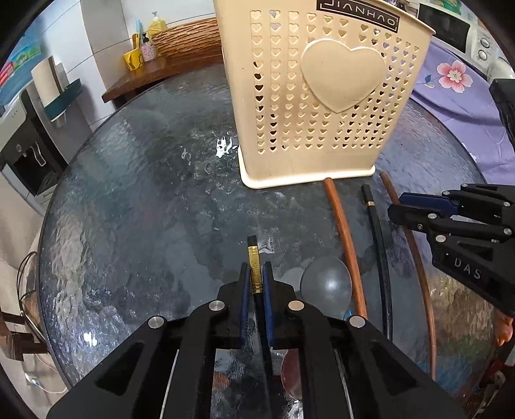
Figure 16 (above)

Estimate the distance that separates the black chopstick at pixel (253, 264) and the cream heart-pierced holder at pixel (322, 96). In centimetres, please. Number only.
11.3
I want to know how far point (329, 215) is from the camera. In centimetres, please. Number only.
15.1
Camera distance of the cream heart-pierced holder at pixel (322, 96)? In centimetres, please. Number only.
9.7
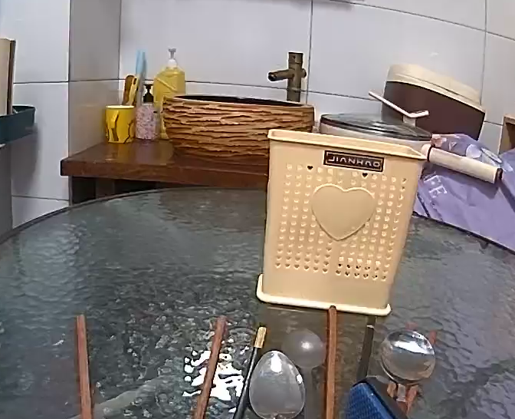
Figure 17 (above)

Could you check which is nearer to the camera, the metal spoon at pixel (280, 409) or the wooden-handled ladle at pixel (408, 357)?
metal spoon
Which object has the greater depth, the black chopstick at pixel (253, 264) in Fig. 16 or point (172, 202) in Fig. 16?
point (172, 202) in Fig. 16
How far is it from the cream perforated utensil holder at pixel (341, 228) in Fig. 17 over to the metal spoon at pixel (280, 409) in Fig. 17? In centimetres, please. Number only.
18.4
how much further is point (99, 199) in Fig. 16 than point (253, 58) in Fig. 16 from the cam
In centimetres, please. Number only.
10.1
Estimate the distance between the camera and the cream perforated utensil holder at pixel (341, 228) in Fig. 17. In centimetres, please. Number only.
42.0
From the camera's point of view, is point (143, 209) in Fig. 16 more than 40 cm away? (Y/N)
N
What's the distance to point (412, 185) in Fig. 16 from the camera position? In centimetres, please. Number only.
16.6
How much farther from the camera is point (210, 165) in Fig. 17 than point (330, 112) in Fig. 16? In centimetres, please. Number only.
95.5
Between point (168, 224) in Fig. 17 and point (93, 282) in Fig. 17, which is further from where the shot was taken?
point (168, 224) in Fig. 17
